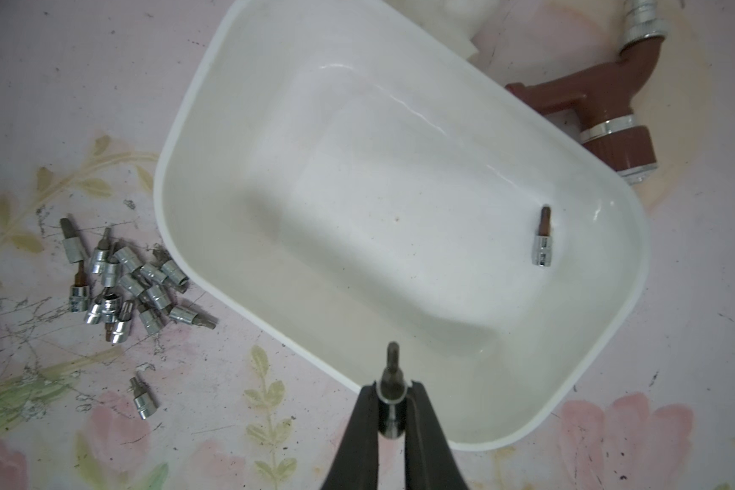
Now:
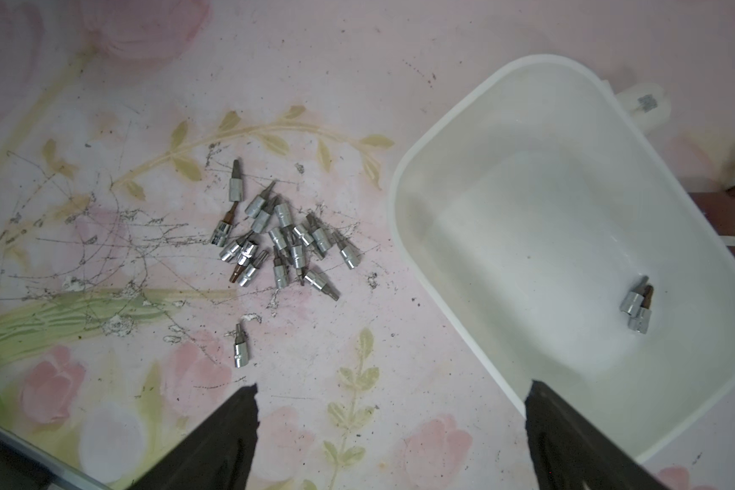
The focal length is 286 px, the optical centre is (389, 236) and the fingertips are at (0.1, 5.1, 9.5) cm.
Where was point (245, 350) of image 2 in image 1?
[149, 400]
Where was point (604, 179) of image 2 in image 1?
[441, 101]
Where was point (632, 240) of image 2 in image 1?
[509, 162]
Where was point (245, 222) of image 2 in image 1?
[101, 277]
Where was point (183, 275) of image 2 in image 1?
[68, 347]
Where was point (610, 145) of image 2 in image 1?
[413, 59]
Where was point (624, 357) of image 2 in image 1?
[535, 296]
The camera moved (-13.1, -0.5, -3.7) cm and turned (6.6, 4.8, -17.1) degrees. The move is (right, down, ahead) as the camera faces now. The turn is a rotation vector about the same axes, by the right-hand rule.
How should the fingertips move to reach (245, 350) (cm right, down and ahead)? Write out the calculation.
Same point in image 1: (149, 400)
Lens distortion: small
Corrected for the turn = (149, 400) rotated by (-6.6, -4.8, 17.1) degrees = (37, 367)
Parallax in x = 37 - 245 = -208 px
Pixels from centre = 37 - 389 = -352 px
Depth = (focal length * move right - pixels from centre * move ahead) / parallax = (286 * (-13.1) - (-352) * (-3.7)) / (-208) = (-3746.6 - 1302.4) / (-208) = -5049 / (-208) = 24.3 cm
Right of the camera ~ -12.2 cm
Down from the camera ~ 9.1 cm
From the fingertips = (right, down, depth) - fingertips = (-12.2, 9.1, 24.3) - (0.1, 5.1, 9.5) = (-12.3, 4.0, 14.8) cm
Is that point where the fingertips would close? no
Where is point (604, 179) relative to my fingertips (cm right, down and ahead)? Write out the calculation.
Same point in image 1: (441, 101)
Lens distortion: small
Corrected for the turn = (441, 101) rotated by (-6.6, -4.8, 17.1) degrees = (446, 157)
Parallax in x = 446 - 604 = -158 px
Pixels from centre = 446 - 389 = 57 px
Depth = (focal length * move right - pixels from centre * move ahead) / parallax = (286 * (-13.1) - 57 * (-3.7)) / (-158) = (-3746.6 - (-210.9)) / (-158) = -3535.7 / (-158) = 22.4 cm
Right of the camera ~ 16.9 cm
Down from the camera ~ -4.2 cm
From the fingertips = (right, down, depth) - fingertips = (16.9, -4.2, 22.4) - (0.1, 5.1, 9.5) = (16.8, -9.3, 12.9) cm
Is that point where the fingertips would close? no
